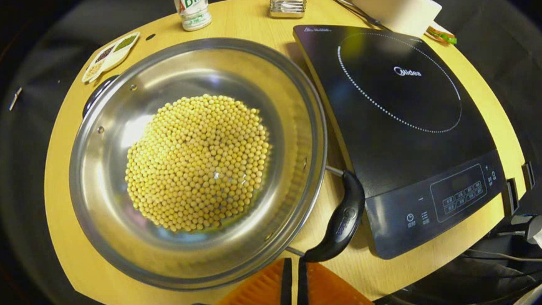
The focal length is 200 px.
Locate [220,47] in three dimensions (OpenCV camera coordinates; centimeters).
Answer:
(-6.0, -13.6, 19.4)

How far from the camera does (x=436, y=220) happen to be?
13.8cm

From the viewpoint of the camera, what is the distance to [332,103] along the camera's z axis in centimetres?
18.8

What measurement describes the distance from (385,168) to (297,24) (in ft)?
1.206

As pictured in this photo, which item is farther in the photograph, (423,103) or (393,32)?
(393,32)

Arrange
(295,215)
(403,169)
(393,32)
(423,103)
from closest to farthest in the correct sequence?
1. (295,215)
2. (403,169)
3. (423,103)
4. (393,32)

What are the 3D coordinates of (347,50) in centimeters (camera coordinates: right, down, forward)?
(9.5, -15.7, 21.9)

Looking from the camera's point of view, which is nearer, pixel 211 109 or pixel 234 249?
pixel 234 249

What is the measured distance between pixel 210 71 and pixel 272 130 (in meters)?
0.117

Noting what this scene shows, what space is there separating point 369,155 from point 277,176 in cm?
9.1

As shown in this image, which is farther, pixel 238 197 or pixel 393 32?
pixel 393 32

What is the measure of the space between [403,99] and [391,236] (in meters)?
0.171

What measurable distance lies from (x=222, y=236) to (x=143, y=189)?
0.114 metres

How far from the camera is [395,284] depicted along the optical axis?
15.2 cm

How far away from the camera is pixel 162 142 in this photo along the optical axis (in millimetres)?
217

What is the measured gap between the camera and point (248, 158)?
8.24 inches

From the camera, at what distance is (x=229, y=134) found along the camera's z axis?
0.718 ft

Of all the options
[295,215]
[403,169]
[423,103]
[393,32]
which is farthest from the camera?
[393,32]

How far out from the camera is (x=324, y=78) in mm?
201

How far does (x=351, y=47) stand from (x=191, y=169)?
0.266 metres

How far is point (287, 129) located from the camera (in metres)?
0.199

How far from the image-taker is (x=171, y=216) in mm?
186

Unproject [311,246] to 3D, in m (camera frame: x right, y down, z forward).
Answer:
(0.041, 0.112, 0.185)
